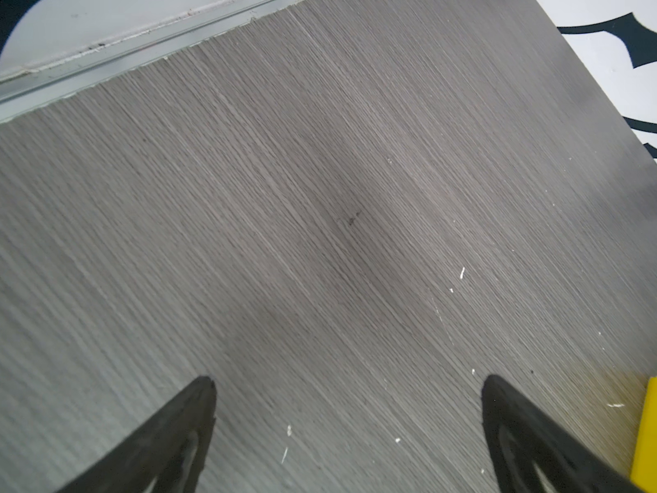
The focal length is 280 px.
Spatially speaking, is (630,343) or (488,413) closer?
(488,413)

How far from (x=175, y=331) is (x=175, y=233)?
0.164 feet

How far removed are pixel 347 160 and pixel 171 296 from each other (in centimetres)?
14.2

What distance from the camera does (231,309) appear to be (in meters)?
0.16

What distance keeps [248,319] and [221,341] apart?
0.056 feet

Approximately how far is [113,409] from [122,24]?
10.12 inches

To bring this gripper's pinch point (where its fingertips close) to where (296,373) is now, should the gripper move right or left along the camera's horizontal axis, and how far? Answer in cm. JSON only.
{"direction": "left", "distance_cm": 2.1}

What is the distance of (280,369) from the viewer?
158mm

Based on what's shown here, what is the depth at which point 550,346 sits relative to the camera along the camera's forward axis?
226 millimetres

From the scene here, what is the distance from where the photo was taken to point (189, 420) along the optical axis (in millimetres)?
84

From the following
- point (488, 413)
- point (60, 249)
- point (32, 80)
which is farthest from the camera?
point (32, 80)

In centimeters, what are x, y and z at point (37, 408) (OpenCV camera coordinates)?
(-12.6, 6.6, 12.6)

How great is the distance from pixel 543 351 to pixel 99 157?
33.7 cm

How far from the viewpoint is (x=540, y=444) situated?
0.216 feet

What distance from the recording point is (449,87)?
267 millimetres

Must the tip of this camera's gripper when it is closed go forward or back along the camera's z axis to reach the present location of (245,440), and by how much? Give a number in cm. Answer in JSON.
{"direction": "forward", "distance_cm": 5.0}

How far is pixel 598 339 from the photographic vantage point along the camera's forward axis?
0.25m

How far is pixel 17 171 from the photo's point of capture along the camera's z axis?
0.475ft

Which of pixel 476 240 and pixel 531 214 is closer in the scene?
pixel 476 240

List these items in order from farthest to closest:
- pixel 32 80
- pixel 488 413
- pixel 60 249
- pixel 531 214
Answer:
pixel 531 214, pixel 32 80, pixel 60 249, pixel 488 413

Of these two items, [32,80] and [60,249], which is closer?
[60,249]

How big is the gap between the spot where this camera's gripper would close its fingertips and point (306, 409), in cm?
7.4

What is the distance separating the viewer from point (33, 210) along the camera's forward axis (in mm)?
143

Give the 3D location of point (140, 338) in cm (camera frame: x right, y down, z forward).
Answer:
(-9.4, 4.3, 14.2)

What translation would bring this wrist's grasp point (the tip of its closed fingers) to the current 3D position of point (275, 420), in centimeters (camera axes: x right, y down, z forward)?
(-3.1, 3.9, 5.6)

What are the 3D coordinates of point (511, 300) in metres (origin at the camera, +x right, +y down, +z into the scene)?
(0.153, 0.042, 0.224)

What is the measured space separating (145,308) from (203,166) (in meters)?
0.08
